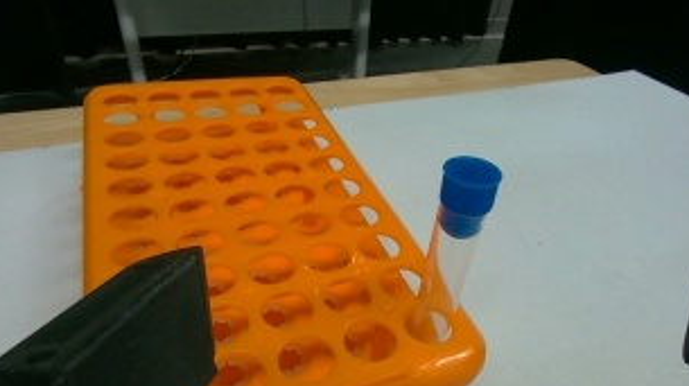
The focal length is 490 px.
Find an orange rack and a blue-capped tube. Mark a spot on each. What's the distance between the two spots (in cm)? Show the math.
Orange rack: at (224, 172), depth ≈ 23.4 cm
Blue-capped tube: at (471, 174), depth ≈ 13.5 cm
Difference across the image ≈ 10.5 cm
Depth difference = 23.4 − 13.5 = 9.9 cm
Straight-line distance = √(difference across the image² + depth difference²) = √(10.5² + 9.9²) = 14.4 cm
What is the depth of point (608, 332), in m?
0.252
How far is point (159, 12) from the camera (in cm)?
143.4
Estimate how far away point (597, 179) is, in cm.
37.3
